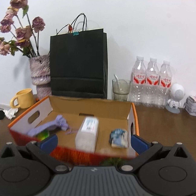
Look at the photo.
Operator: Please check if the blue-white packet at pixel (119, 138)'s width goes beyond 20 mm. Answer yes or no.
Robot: Yes
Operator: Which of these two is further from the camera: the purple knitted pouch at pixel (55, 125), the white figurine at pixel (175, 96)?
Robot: white figurine
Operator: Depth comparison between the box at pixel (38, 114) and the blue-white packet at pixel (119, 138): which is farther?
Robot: box
